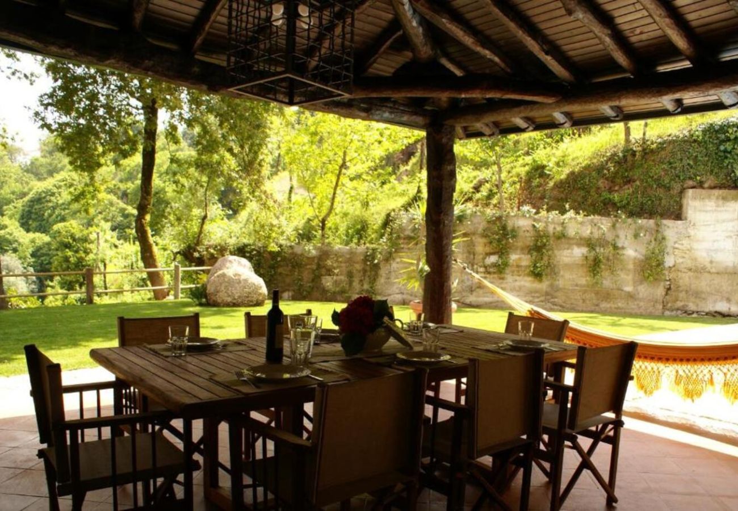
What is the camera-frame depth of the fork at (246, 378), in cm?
196.7
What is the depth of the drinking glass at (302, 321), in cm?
229.7
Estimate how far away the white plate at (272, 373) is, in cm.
199.1
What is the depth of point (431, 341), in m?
2.447
